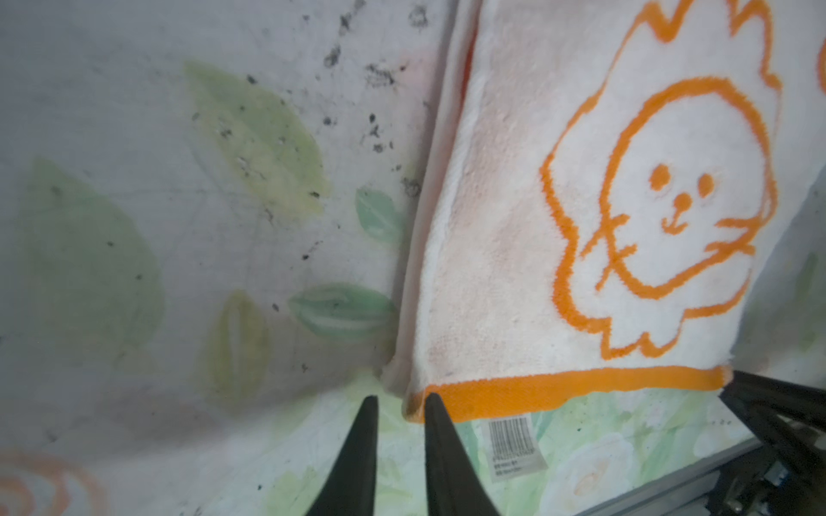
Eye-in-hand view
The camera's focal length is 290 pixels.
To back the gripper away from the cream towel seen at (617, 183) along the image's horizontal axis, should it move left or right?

left

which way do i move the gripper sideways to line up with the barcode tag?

right

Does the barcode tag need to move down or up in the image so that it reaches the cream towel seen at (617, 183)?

up

